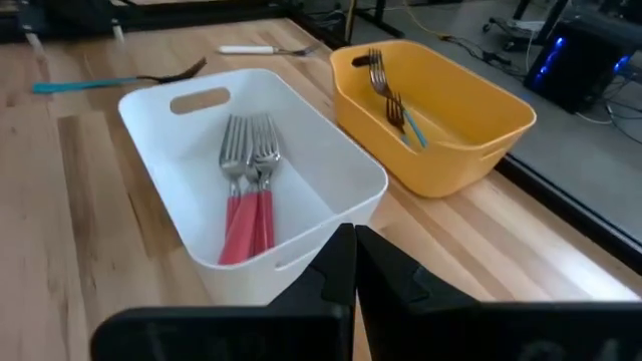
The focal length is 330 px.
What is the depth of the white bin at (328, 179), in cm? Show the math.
Physical size ≈ 16.3 cm
Opposite edges: (168, 213), (337, 129)
Size in the image = √((337 − 168)² + (213 − 129)²) = 189 px
Depth = focal length × physical size ÷ size in the image = 330 × 16.3 ÷ 189 = 28.5 cm
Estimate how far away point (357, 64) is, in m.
0.404
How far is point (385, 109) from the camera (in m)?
0.442
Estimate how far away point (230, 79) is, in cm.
31.3
